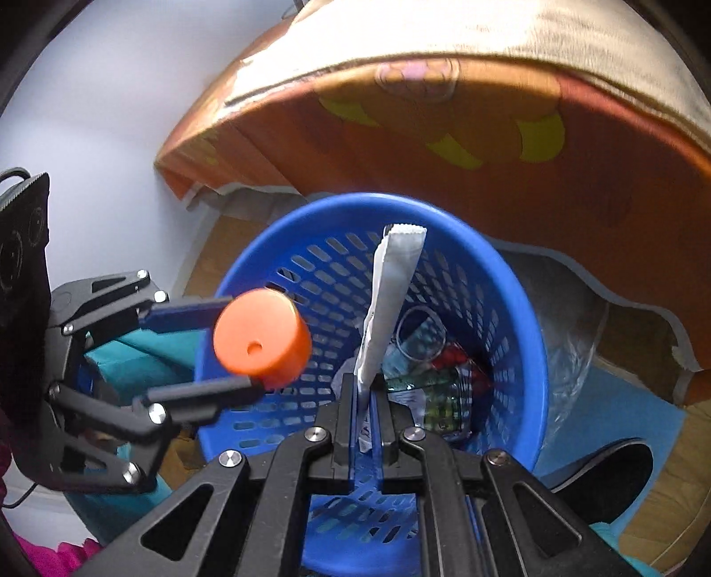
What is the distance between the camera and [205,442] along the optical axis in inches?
7.22

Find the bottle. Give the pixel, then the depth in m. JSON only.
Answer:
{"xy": [262, 336], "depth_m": 0.117}

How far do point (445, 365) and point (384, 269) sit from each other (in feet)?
0.850

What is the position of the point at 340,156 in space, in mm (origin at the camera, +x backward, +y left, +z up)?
(-234, 17, 147)

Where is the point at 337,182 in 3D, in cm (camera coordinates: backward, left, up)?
(-29.5, 2.3, 14.8)

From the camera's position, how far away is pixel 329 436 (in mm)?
78

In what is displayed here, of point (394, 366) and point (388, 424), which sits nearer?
point (388, 424)

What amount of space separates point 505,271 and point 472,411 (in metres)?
0.244

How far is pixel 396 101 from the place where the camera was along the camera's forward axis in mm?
134

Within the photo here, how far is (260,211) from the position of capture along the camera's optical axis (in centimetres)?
66.3

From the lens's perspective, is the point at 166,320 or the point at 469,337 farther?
the point at 469,337

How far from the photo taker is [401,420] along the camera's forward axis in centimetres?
9.1

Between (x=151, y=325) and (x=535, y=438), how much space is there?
0.634 feet

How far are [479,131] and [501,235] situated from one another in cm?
13.0

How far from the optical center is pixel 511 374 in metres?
0.131

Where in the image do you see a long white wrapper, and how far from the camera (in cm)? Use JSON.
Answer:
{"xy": [391, 284], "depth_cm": 8.6}

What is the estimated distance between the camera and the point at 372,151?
0.207 metres

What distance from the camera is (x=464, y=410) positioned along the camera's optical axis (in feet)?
0.944

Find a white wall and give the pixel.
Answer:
(111, 111)

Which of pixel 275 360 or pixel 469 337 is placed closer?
pixel 275 360
